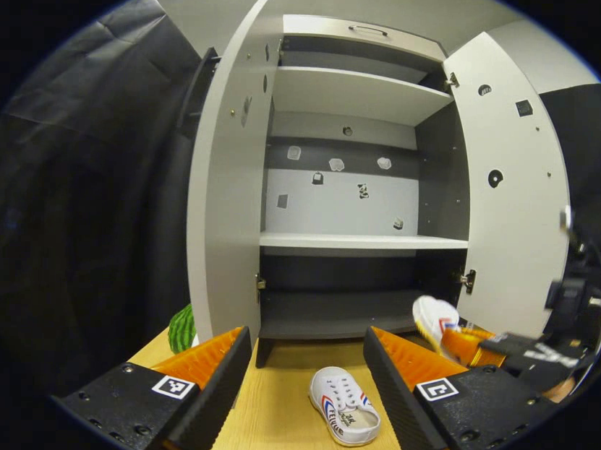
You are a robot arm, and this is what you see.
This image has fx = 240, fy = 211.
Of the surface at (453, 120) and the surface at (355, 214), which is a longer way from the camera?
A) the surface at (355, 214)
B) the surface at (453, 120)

A) the surface at (355, 214)

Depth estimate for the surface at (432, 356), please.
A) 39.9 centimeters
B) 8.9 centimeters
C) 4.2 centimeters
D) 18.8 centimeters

B) 8.9 centimeters

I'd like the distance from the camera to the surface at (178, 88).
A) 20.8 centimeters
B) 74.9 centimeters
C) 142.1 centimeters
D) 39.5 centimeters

B) 74.9 centimeters

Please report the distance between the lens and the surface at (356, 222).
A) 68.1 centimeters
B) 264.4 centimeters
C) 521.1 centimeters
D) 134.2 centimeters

A) 68.1 centimeters

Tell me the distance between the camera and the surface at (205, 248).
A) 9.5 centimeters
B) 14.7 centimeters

B) 14.7 centimeters

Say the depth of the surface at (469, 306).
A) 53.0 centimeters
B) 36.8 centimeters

B) 36.8 centimeters

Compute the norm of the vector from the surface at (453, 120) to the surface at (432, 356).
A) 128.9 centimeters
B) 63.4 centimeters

B) 63.4 centimeters

